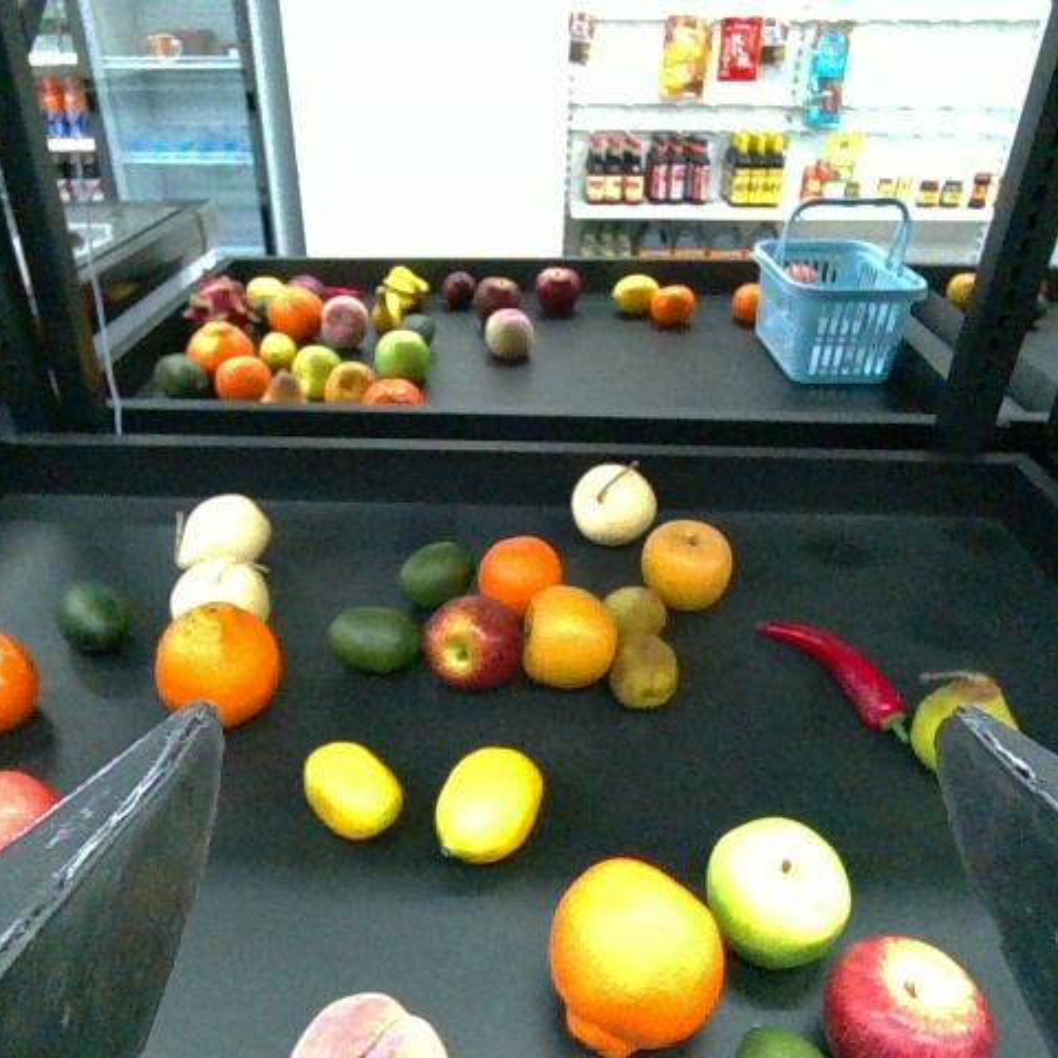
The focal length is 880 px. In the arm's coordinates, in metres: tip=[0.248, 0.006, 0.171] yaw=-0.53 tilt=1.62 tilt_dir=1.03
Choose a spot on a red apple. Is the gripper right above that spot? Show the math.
Red apple: at (907, 1003)
Going straight down, the gripper lands: below the picture
Offset right in the picture ≈ 0.189 m
Offset up in the picture ≈ 0.206 m
Picture right, in the arm's axes = (cos(yaw), sin(yaw)) = (cos(-0.53), sin(-0.53)) = (0.863, -0.506)
Picture up, in the arm's axes = (-sin(yaw), cos(yaw)) = (0.506, 0.863)
Move = offset right × picture right + offset up × picture up = 0.189 × (0.863, -0.506) + 0.206 × (0.506, 0.863) = (0.267, 0.082) m
Goal = tip + move = (0.248, 0.006) + (0.267, 0.082) = (0.515, 0.088) m
Distance to move = √(0.267² + 0.082²) = 0.279 m
Lined up (within 0.02 m)? 0.279 ≥ 0.02, so no
